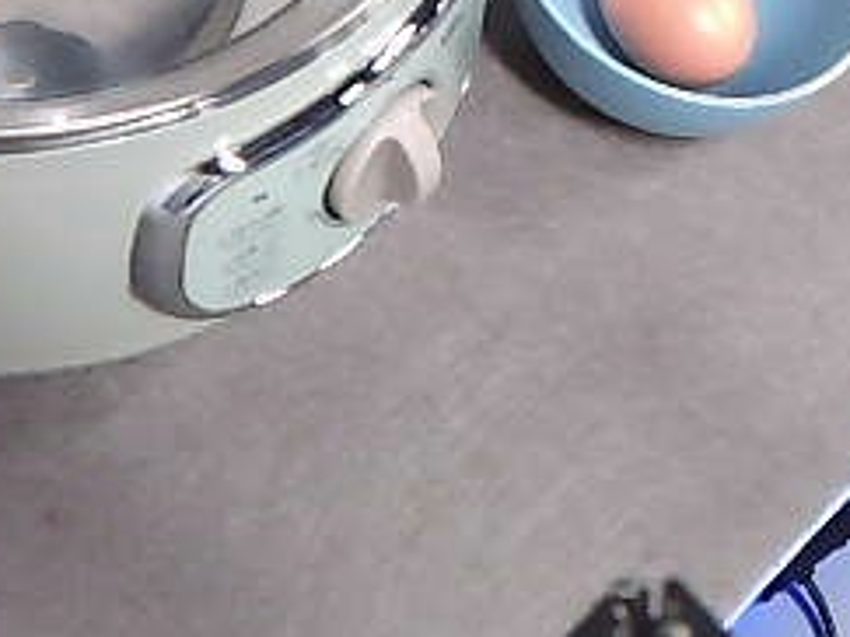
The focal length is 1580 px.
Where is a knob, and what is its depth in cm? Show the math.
Pixel: (393, 169)
Endpoints: (342, 218), (439, 122)
Span in the image = √((439 − 342)² + (218 − 122)²) = 136 px
True span ≈ 3.3 cm
Depth = focal length × true span / span in the image = 1580 × 3.3 / 136 = 38.3 cm
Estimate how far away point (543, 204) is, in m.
0.484
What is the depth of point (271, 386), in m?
0.441
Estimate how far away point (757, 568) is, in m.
0.454
